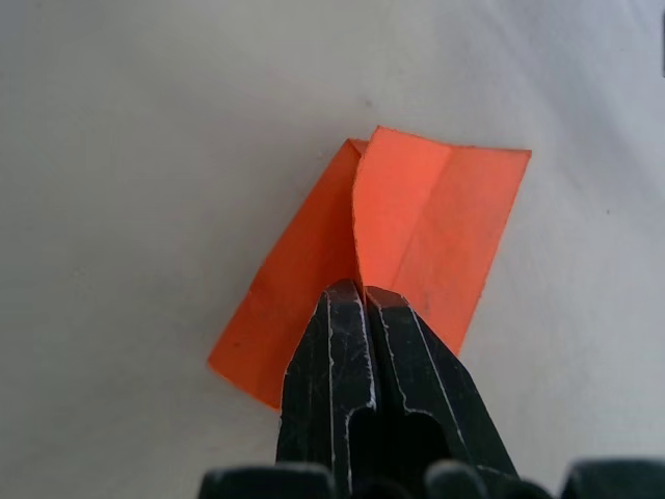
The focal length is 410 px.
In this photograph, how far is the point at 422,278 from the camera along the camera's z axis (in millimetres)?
133

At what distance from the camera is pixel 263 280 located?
106 mm

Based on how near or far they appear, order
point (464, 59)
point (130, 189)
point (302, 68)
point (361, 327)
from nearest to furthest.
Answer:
point (361, 327), point (130, 189), point (302, 68), point (464, 59)

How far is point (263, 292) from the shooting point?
0.104 m

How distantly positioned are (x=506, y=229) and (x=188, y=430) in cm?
14.3

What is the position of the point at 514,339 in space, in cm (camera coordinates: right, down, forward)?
(7.3, 3.8, 16.4)

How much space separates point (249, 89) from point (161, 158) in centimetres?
3.5

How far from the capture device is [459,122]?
17.2 cm

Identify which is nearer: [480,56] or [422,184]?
[422,184]

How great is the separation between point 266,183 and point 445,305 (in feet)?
0.235

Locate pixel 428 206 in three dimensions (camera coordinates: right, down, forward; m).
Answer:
(0.032, -0.014, 0.139)

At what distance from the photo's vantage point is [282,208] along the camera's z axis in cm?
11.6

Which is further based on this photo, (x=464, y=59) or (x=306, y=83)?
(x=464, y=59)

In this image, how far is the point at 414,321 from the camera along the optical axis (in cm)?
7.4

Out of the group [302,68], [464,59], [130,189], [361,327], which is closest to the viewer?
[361,327]

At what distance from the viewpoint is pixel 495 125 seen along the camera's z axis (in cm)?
18.6

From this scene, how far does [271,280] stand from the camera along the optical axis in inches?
4.17

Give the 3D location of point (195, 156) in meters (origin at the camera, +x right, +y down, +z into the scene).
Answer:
(-0.036, -0.024, 0.107)

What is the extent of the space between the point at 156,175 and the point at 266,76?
47mm

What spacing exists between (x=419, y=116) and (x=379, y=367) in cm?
11.9

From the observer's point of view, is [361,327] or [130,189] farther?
[130,189]

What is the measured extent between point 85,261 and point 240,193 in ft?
0.133

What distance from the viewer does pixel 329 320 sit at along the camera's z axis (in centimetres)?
7.4
